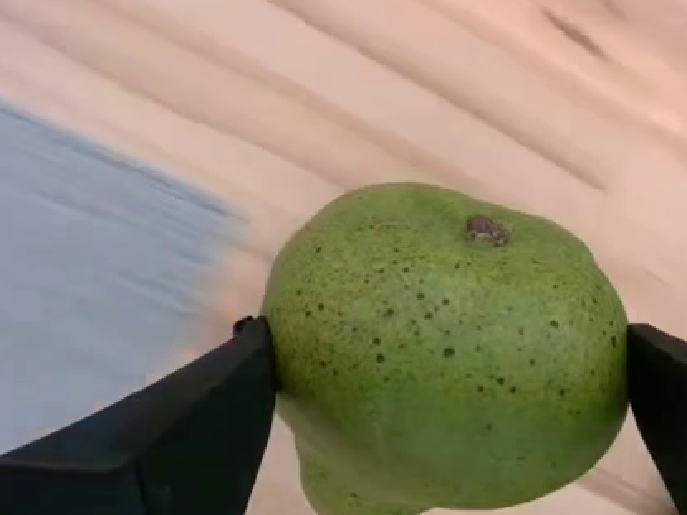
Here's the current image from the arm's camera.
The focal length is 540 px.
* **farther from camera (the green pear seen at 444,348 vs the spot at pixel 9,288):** the spot at pixel 9,288
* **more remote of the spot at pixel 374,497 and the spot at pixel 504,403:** the spot at pixel 374,497
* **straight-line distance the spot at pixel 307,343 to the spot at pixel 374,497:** 3.8 centimetres
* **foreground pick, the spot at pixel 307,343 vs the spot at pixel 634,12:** the spot at pixel 307,343
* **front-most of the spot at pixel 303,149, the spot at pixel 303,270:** the spot at pixel 303,270
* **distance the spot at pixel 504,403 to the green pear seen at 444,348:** 1.3 centimetres
